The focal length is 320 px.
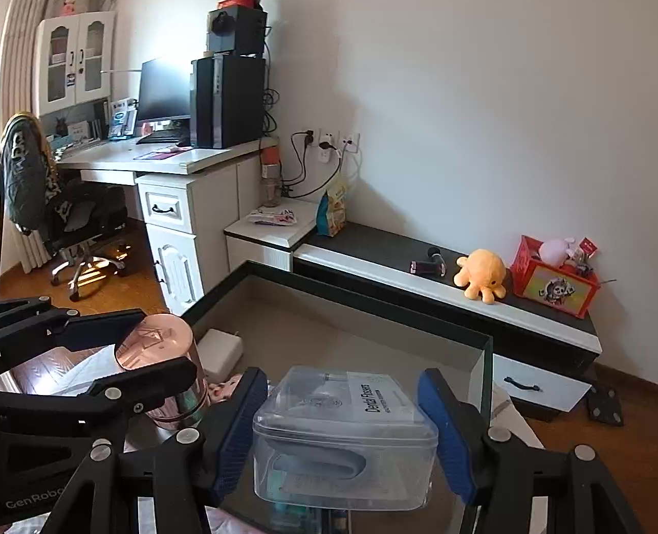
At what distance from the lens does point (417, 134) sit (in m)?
1.101

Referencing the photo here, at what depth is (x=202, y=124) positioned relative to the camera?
3.416 feet

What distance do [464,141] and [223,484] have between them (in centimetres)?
123.3

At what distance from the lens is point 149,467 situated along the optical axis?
0.061m

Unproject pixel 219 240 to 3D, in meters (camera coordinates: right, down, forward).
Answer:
(-0.423, -0.108, 1.173)

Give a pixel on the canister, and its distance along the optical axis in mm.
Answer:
[161, 349], 134 mm

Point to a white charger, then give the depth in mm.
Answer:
[220,349], 282 mm

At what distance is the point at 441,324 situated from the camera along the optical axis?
29.3 centimetres

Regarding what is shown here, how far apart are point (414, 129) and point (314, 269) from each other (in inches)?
25.77

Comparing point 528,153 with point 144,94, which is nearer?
point 528,153

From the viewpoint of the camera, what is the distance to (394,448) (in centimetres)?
8.7

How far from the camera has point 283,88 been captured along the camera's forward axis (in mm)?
1207

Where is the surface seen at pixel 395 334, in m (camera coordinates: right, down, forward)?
(0.070, 0.070, 0.320)

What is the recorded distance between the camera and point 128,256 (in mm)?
1760

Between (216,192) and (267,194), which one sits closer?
(216,192)

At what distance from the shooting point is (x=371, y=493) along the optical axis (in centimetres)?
8.7

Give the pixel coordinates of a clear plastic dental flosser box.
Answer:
(343, 449)

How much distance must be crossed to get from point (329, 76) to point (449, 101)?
482 millimetres

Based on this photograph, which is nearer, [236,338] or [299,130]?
[236,338]

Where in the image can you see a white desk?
(167, 170)

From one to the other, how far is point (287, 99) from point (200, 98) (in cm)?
39.2
